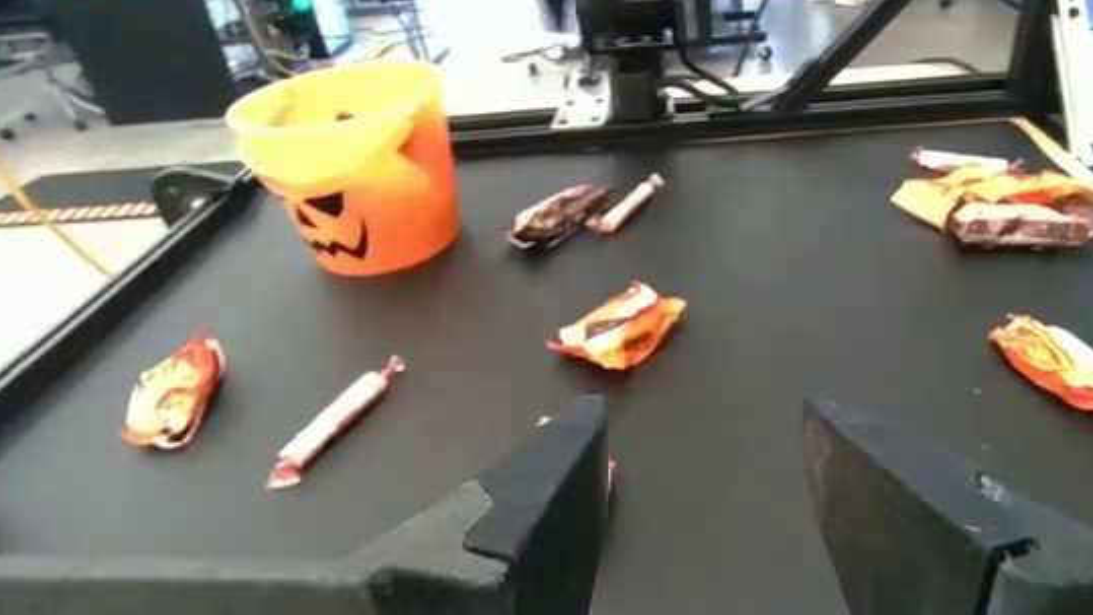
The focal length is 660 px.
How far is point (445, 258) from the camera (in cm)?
48.7
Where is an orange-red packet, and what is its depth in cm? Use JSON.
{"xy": [615, 335], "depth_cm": 36.2}
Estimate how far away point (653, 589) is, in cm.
26.1
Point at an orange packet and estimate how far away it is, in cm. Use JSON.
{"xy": [175, 388], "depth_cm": 36.0}
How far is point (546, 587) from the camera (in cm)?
6.7
